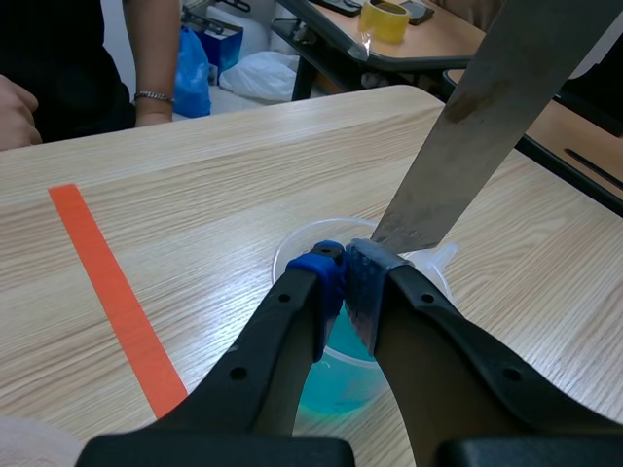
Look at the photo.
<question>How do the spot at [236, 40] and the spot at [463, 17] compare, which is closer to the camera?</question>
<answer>the spot at [463, 17]</answer>
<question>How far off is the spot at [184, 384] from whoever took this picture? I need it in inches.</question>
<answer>The spot at [184, 384] sits about 9.1 inches away.</answer>
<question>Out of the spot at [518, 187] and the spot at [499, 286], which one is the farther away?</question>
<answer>The spot at [518, 187] is further away.</answer>
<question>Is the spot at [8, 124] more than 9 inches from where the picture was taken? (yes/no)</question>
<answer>yes</answer>
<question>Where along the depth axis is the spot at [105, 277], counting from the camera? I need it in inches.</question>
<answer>I'd estimate 10.5 inches.</answer>
